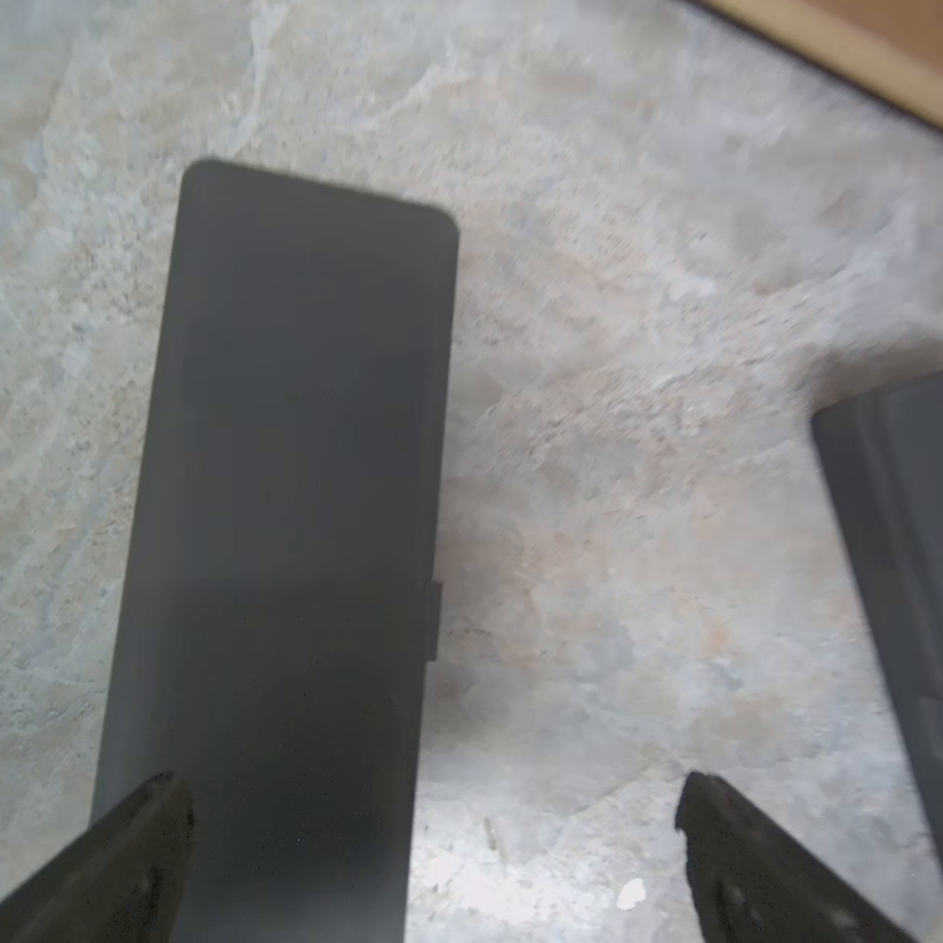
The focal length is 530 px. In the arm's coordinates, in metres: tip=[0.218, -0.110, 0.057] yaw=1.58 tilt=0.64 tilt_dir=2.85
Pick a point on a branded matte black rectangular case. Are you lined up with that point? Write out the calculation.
Branded matte black rectangular case: pixel (279, 614)
Spot straight below the gripper: (417, 746)
Error right in the picture ≈ -0.032 m
Error up in the picture ≈ 0.028 m
Picture right, in the arm's axes = (cos(yaw), sin(yaw)) = (cos(1.58), sin(1.58)) = (-0.009, 1.000)
Picture up, in the arm's axes = (-sin(yaw), cos(yaw)) = (-1.000, -0.009)
Move = error right × picture right + error up × picture up = -0.032 × (-0.009, 1.000) + 0.028 × (-1.000, -0.009) = (-0.028, -0.032) m
New position = tip + move = (0.218, -0.110) + (-0.028, -0.032) = (0.190, -0.142) m
Distance to move = √((-0.028)² + (-0.032)²) = 0.043 m
Lined up (within 0.02 m)? 0.043 ≥ 0.02, so no
